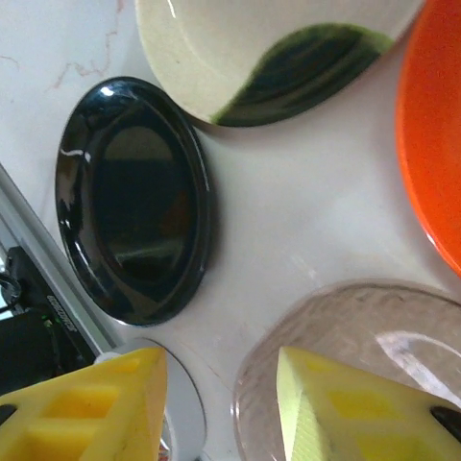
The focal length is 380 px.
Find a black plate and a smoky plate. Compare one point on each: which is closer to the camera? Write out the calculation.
Black plate: at (137, 198), depth ≈ 23.3 cm
Smoky plate: at (392, 347), depth ≈ 15.3 cm
Compare the depths: 15.3 < 23.3
Answer: smoky plate
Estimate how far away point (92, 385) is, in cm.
7.1
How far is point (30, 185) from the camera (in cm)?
34.1
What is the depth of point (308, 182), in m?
0.167
